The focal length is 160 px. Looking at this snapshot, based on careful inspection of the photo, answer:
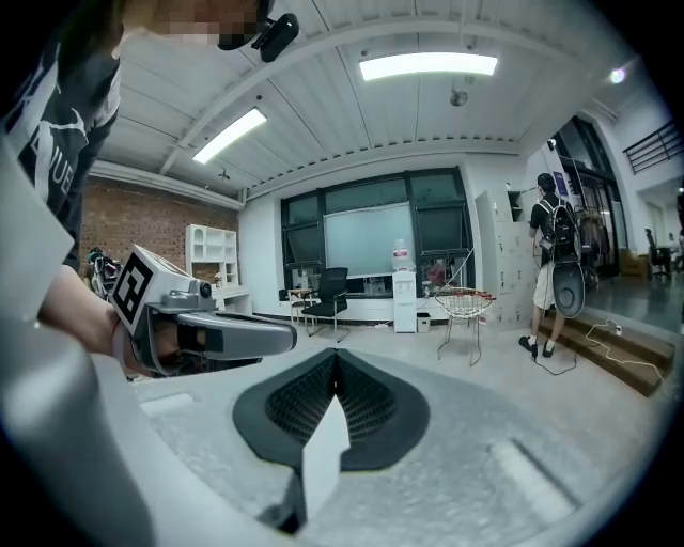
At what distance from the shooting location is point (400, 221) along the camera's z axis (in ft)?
8.550

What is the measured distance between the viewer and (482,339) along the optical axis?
56.96 inches

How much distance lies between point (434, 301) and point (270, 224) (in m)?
3.266

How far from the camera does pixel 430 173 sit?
236.7cm

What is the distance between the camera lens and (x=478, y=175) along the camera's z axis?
182.0 centimetres

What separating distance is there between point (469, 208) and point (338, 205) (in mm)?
2293

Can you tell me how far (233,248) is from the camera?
3.067 m

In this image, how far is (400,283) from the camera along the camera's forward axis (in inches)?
80.33

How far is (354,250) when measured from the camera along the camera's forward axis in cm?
288.1

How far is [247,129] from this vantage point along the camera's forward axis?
4.111 ft

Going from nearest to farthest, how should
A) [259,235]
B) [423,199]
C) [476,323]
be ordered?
[476,323], [423,199], [259,235]

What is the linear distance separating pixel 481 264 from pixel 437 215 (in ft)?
3.417

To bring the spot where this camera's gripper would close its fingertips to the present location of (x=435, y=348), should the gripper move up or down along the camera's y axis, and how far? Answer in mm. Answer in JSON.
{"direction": "down", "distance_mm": 822}

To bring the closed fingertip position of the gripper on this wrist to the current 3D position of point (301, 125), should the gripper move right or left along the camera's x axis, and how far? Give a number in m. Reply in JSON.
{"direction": "left", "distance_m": 0.482}

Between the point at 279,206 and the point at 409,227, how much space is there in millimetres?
2656

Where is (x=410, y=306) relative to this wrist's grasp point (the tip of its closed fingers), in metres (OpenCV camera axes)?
(0.946, 0.427, 1.886)

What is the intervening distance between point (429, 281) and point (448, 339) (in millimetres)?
1078

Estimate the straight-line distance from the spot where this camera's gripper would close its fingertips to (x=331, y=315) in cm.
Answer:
190.3

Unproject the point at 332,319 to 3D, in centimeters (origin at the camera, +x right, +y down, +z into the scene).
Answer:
(-10.8, 85.7, 267.3)

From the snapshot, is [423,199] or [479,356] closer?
[479,356]

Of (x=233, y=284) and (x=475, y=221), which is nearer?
(x=475, y=221)

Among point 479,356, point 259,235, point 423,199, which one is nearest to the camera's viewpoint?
point 479,356

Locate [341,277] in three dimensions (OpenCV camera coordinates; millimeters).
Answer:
(31, 110, 2303)

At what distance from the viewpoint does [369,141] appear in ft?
6.876

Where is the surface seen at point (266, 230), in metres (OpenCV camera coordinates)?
(-1.503, -0.816, 3.144)

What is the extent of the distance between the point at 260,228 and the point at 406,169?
3.072 metres

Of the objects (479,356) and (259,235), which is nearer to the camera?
(479,356)
